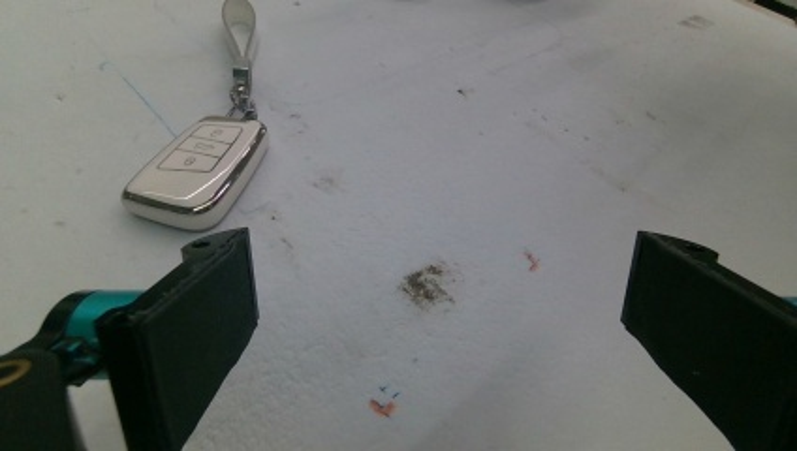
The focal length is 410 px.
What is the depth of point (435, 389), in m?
0.15
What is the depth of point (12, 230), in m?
0.16
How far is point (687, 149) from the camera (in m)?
0.28
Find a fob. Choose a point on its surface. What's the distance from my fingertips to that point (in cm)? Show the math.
Where the fingertips would meet: at (433, 252), depth ≈ 11.4 cm
Fob: at (187, 186), depth ≈ 17.1 cm
Forward = object depth - fingertip depth = 17.1 - 11.4 = 5.7 cm
Right of the fingertips ≈ -9.9 cm
Down from the fingertips ≈ -2.4 cm
Total distance = √(forward² + right² + down²) = √(5.7² + (-9.9)² + (-2.4)²) = 11.7 cm
